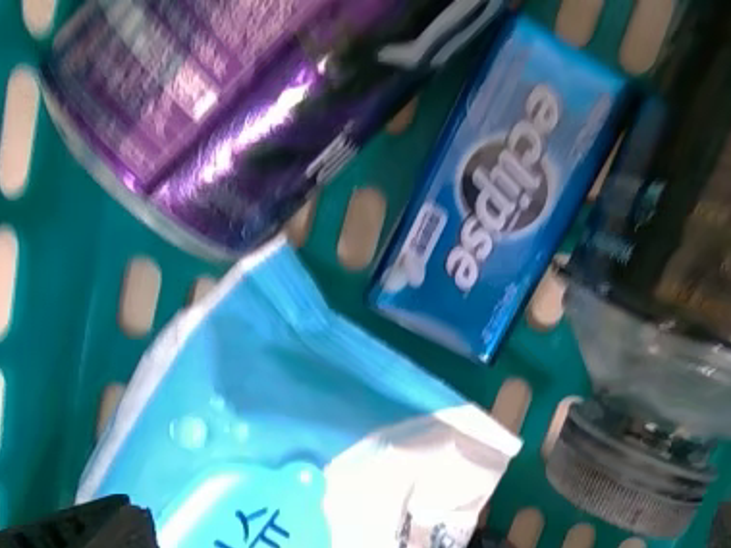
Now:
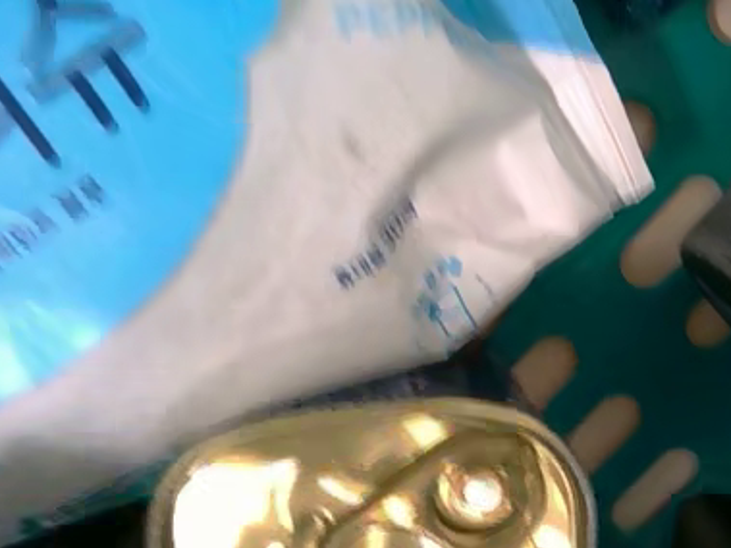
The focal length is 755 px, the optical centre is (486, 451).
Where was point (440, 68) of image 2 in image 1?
[397, 457]
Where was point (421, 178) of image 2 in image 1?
[410, 500]
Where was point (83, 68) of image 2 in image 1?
[262, 533]
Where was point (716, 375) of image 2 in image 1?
hidden
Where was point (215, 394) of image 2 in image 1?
out of view
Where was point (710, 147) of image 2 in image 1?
[564, 379]
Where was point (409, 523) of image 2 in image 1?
out of view
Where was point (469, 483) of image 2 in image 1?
out of view
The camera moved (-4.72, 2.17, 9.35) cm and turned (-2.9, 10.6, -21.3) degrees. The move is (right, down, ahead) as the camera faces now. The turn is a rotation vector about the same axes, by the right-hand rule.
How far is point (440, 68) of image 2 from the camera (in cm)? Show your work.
Match in image 1: (397, 457)
Lens distortion: small
Corrected for the turn = (397, 457) rotated by (2.9, -10.6, 21.3) degrees = (265, 358)
Disparity in y = 358 - 68 = 290 px
Pixels from centre = 358 - 451 = -93 px
Depth = (focal length × move down - pixels from centre × move ahead) / disparity = (755 × 2.17 - (-93) × 9.35) / 290 = (1638.35 - (-869.55)) / 290 = 2507.9 / 290 = 8.6 cm
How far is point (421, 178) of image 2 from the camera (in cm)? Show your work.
Match in image 1: (410, 500)
Lens distortion: small
Corrected for the turn = (410, 500) rotated by (2.9, -10.6, 21.3) degrees = (262, 405)
Disparity in y = 405 - 178 = 227 px
Pixels from centre = 405 - 451 = -46 px
Depth = (focal length × move down - pixels from centre × move ahead) / disparity = (755 × 2.17 - (-46) × 9.35) / 227 = (1638.35 - (-430.1)) / 227 = 2068.45 / 227 = 9.1 cm
